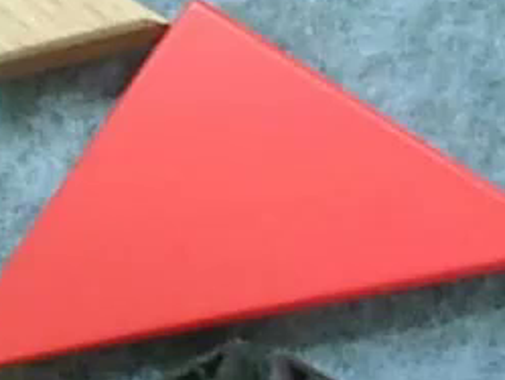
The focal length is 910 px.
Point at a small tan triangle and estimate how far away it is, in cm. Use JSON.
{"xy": [25, 9], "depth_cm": 13.9}
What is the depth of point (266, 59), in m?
0.134
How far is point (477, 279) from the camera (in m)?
0.134
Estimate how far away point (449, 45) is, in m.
0.140
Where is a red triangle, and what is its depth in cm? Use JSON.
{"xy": [238, 192], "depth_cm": 13.2}
